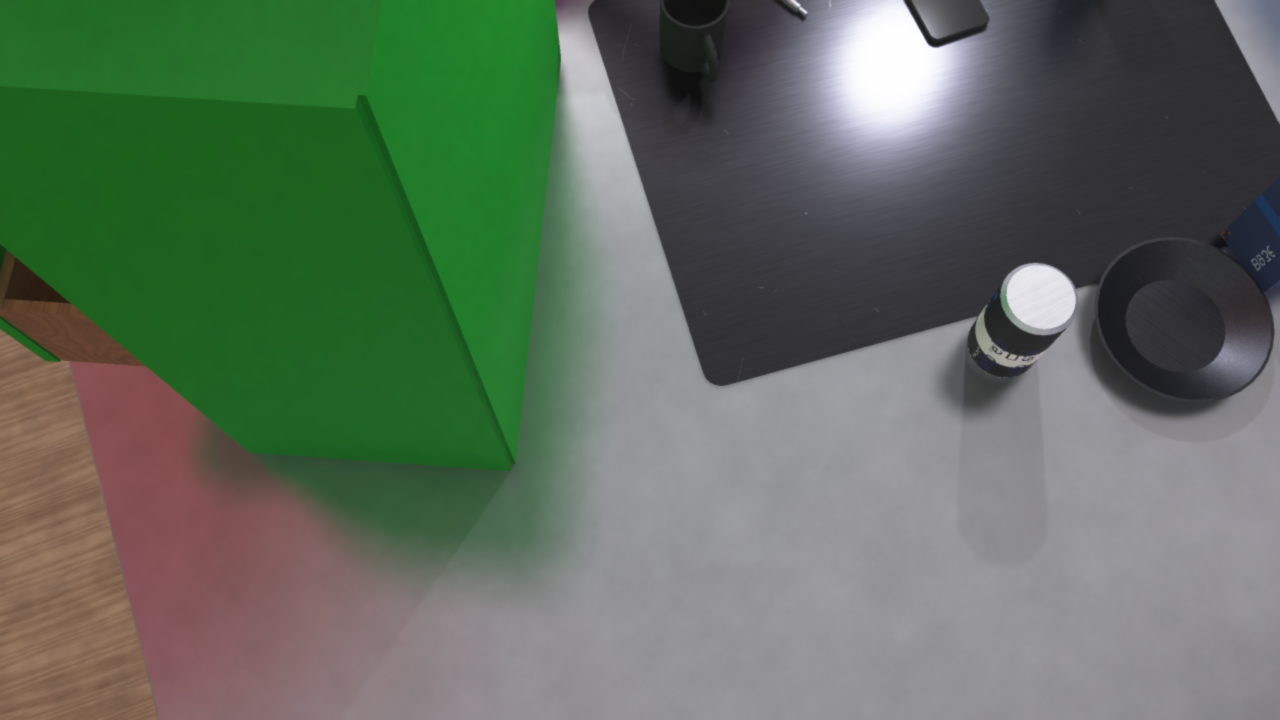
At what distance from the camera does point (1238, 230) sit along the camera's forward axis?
114.9 centimetres

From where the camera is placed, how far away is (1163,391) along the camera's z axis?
3.627ft

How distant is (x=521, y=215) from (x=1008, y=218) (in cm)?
48.6

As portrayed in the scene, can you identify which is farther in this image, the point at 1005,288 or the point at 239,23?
the point at 1005,288

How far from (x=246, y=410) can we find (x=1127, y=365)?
77.9cm

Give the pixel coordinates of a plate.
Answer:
(1184, 319)

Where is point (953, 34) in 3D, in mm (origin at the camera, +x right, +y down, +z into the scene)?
(322, -334, 1246)

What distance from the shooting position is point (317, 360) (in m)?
0.841

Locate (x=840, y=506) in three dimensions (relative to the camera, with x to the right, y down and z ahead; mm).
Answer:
(181, 132, 1094)

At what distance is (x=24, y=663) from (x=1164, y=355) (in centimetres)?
170.5

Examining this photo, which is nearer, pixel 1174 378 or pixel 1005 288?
pixel 1005 288

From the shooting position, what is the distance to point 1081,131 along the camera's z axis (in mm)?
1217

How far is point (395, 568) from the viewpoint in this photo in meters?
1.077

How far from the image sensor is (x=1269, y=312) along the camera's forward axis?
3.702ft

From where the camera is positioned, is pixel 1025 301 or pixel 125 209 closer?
pixel 125 209

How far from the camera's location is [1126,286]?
1153mm

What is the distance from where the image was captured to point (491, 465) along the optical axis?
3.577ft

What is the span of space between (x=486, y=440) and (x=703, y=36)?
0.457 meters
